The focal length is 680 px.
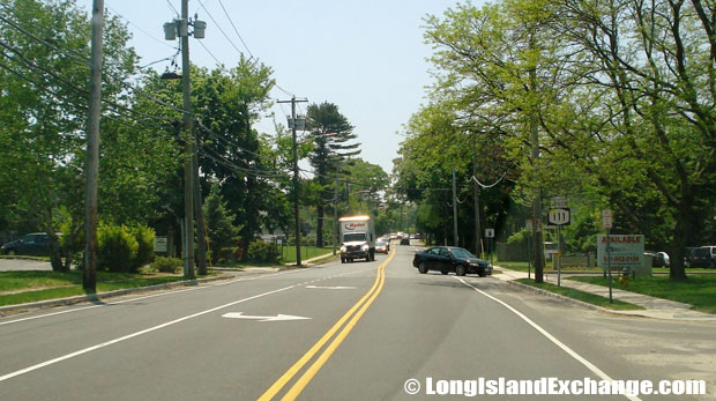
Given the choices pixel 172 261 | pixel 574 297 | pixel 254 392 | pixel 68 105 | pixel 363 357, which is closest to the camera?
pixel 254 392

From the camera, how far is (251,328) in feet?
40.7

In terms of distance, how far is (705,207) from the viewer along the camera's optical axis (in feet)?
135

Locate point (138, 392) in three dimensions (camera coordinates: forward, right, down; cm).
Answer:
(733, -238, 207)

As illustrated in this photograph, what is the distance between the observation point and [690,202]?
25.8 metres

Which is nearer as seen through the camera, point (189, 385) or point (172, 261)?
point (189, 385)

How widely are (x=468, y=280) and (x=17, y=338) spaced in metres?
23.2

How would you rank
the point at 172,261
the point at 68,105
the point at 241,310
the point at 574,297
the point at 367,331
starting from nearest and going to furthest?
1. the point at 367,331
2. the point at 241,310
3. the point at 574,297
4. the point at 68,105
5. the point at 172,261

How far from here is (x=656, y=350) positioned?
35.3ft

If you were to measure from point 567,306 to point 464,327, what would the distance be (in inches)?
283

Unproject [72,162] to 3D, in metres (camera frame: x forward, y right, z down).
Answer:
(27.42, -11.57, -1.54)

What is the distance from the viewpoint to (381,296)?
2002 centimetres

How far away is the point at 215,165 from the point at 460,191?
2539 cm

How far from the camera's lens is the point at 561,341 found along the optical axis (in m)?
11.5

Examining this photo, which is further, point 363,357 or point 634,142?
point 634,142

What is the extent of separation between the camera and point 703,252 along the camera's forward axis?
45594 millimetres

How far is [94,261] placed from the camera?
21.1 metres

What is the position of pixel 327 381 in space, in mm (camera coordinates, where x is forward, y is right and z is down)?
(7918, -358, 2119)

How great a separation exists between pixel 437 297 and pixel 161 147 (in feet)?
49.9

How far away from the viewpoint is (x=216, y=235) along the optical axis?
159 feet

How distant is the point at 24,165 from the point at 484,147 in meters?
19.4

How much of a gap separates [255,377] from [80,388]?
1.95 metres
